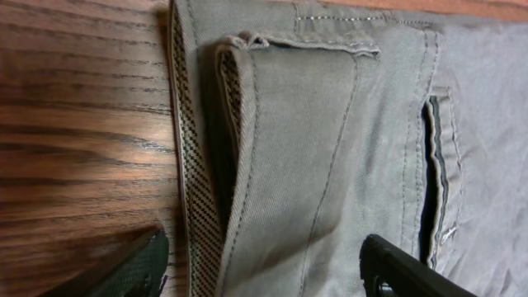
> How should I move, left or right, to get my gripper in line with the grey cloth at (345, 68)?
right
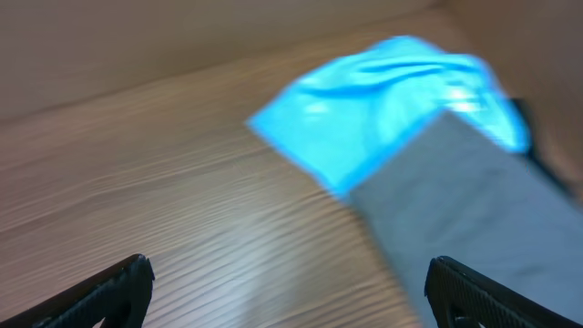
> How should I move, left or right, to get my gripper in line with the grey cloth at (458, 201)?
right
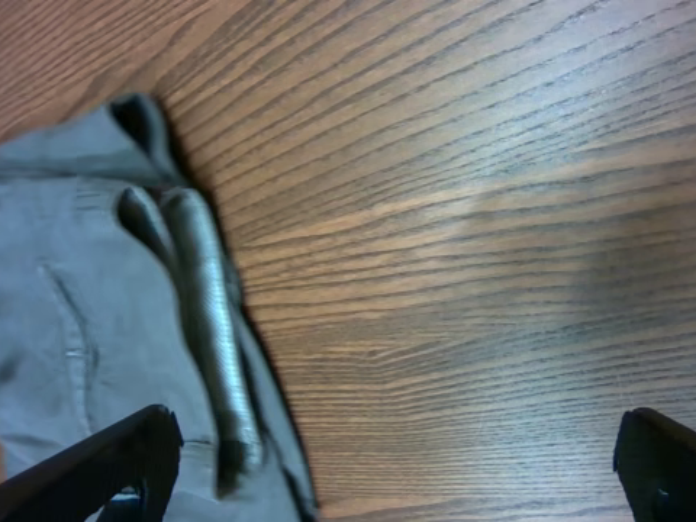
> How should I move, left or right, to get my gripper in line with the grey cloth at (93, 328)?
left
